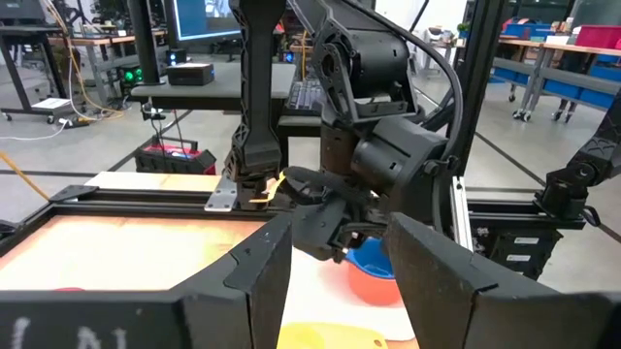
Query: How far is the spot at pixel <507, 142> to the spot at pixel <484, 255>? Report lengths in metres. Use a full sentence.
Result: distance from the spot at pixel <507, 142> to the spot at pixel <484, 255> is roughly 3.45m
Query: The spot at pixel <507, 142> and the spot at pixel <484, 255>: which is further from the camera? Use a full sentence.
Result: For the spot at pixel <507, 142> versus the spot at pixel <484, 255>, the deeper object is the spot at pixel <507, 142>.
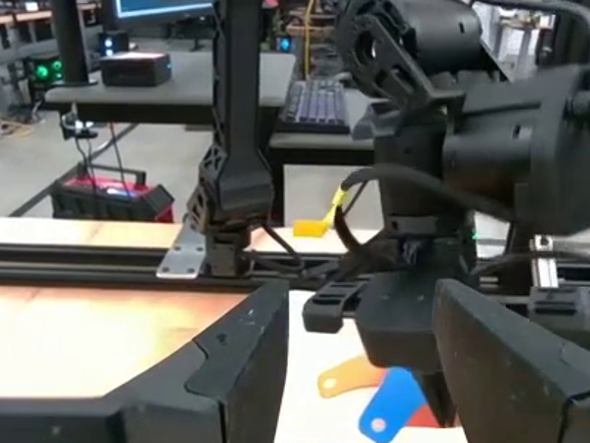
Query: How far is the spot at pixel <468, 47> to the spot at pixel <319, 266>? Report lengths in metres. Use a full sentence.
Result: distance from the spot at pixel <468, 47> to the spot at pixel <319, 266> is roughly 0.37m
Query: The spot at pixel <114, 296> and the spot at pixel <329, 98>: which is further from the camera? Use a full sentence.
Result: For the spot at pixel <114, 296> versus the spot at pixel <329, 98>, the deeper object is the spot at pixel <329, 98>.
